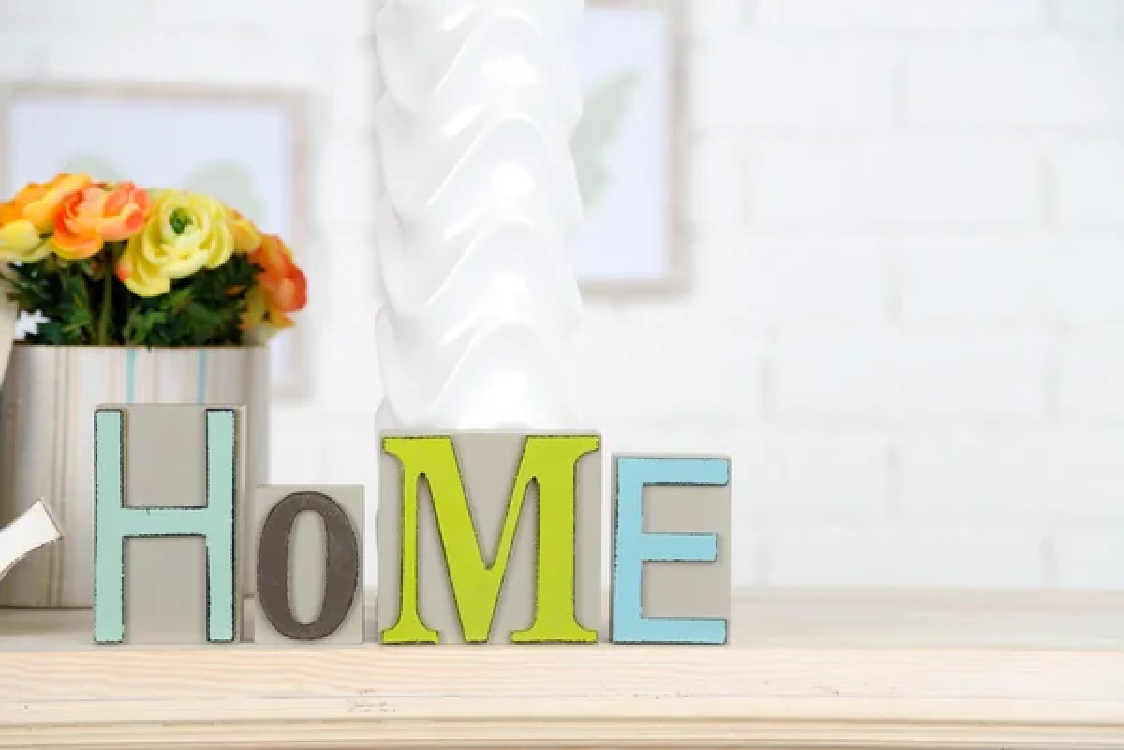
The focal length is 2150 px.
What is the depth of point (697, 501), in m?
1.045
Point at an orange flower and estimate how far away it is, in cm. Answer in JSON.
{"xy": [98, 218], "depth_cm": 116.5}
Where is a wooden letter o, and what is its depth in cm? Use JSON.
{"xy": [332, 572], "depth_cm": 103.9}
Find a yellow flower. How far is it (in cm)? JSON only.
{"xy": [175, 242], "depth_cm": 117.9}
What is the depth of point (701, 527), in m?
1.045
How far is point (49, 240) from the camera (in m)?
1.173
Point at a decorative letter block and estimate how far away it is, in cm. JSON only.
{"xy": [167, 524], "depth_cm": 104.7}
